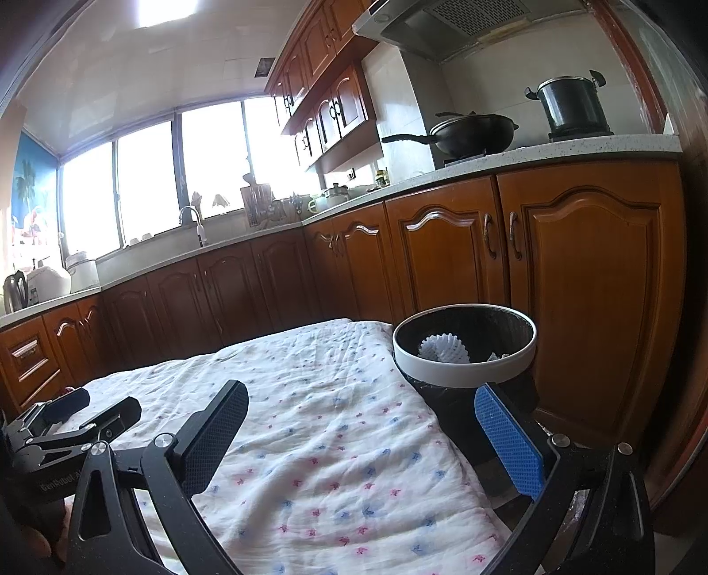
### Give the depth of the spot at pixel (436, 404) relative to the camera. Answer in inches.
11 inches

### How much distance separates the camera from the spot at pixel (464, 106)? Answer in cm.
99 centimeters

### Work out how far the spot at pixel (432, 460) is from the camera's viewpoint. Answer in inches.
7 inches

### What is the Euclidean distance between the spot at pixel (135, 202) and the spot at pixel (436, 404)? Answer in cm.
262 centimeters

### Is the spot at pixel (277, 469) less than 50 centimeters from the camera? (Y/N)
Y

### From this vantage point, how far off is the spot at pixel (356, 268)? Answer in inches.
49 inches

